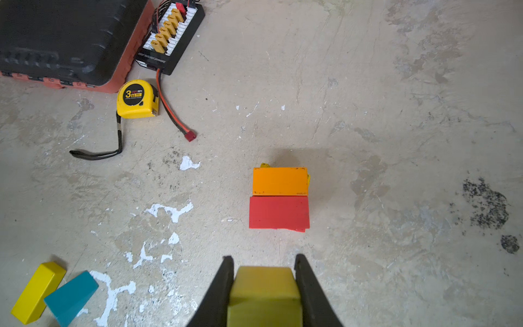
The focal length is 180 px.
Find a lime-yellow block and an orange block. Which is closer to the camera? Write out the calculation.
Lime-yellow block: pixel (264, 296), depth ≈ 7.1 cm
Orange block: pixel (273, 181), depth ≈ 19.3 cm
Comparison: 7.1 < 19.3
Closer: lime-yellow block
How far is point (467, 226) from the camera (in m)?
0.217
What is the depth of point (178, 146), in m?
0.281
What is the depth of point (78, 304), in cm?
22.5
